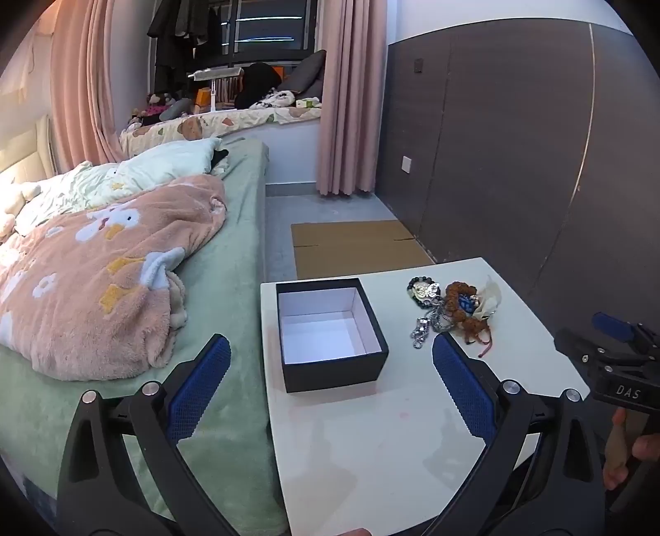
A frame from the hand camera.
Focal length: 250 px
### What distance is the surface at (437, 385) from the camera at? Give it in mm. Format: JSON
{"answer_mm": 263}

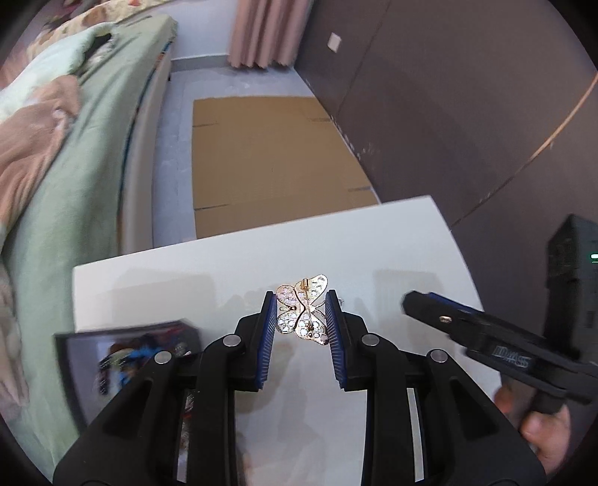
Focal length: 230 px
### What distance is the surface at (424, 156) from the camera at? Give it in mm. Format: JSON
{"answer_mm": 643}

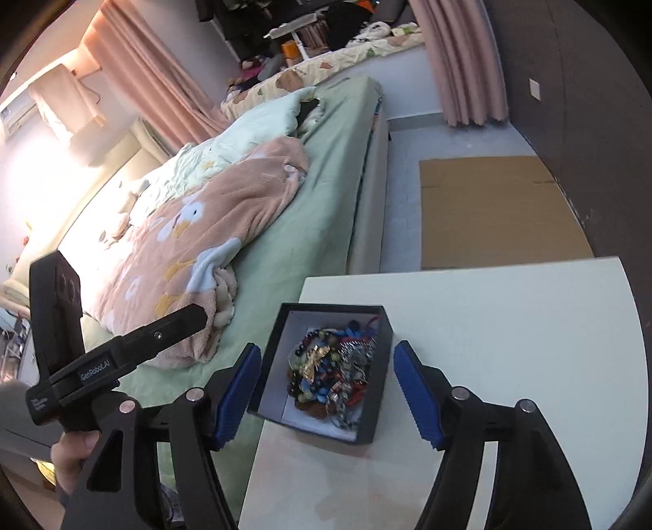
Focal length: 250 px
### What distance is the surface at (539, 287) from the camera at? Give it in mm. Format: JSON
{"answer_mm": 198}

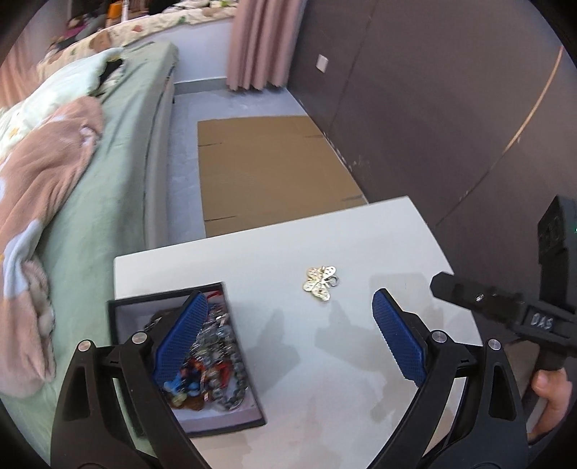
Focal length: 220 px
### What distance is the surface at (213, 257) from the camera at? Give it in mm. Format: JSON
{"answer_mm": 232}

